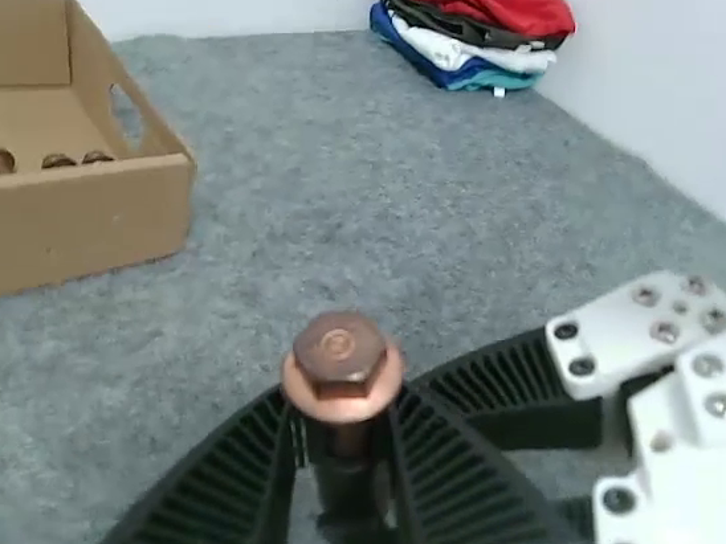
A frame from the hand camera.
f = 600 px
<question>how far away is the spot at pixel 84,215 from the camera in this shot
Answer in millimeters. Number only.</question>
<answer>248</answer>
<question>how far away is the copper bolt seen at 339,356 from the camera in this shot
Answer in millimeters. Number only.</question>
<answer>107</answer>
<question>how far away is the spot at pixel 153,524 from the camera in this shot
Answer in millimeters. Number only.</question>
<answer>82</answer>
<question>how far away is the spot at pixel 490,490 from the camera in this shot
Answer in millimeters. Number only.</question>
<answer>85</answer>
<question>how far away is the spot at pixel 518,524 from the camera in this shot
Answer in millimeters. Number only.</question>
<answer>78</answer>
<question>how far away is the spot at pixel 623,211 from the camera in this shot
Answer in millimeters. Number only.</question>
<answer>471</answer>
